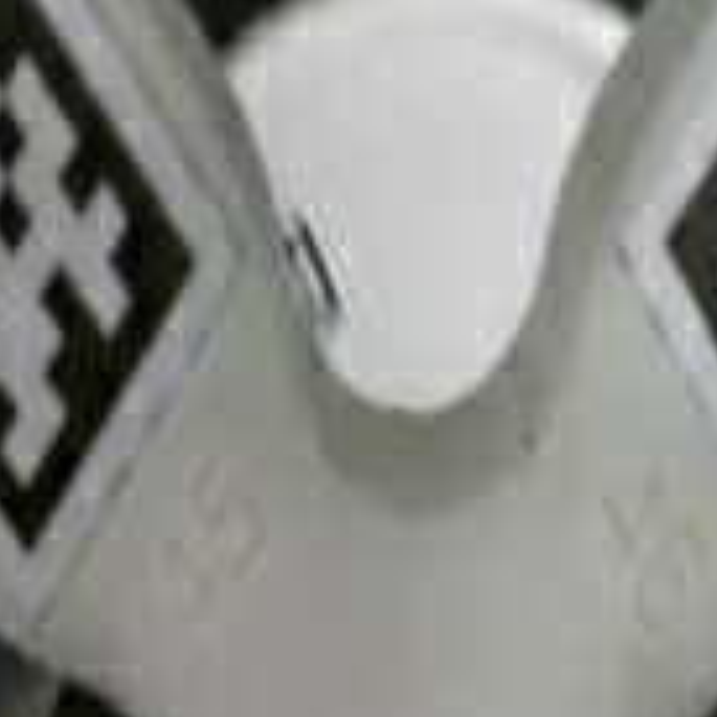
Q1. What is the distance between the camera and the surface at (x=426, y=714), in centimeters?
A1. 7.6 centimeters

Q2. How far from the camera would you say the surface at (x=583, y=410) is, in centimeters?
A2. 6.9 centimeters

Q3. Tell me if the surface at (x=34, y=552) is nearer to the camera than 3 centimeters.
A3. no

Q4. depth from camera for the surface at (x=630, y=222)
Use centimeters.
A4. 6.5 centimeters

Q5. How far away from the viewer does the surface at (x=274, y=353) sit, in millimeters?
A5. 67 millimeters

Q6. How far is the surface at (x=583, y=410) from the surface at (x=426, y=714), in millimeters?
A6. 21 millimeters

